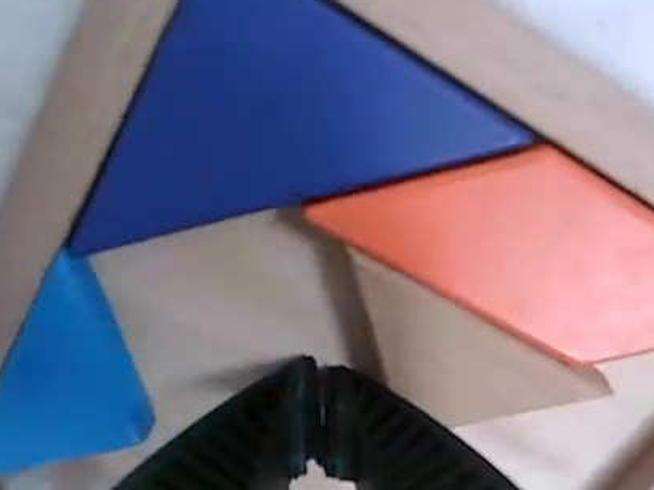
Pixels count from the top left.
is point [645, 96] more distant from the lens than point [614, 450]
nope
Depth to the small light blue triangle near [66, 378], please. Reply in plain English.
Around 5in.
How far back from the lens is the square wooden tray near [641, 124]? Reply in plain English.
Roughly 4in.
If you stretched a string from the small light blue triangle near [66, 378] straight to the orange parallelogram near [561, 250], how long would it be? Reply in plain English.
Looks like 3in.
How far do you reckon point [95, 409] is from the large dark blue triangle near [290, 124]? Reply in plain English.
Roughly 2in in a straight line.
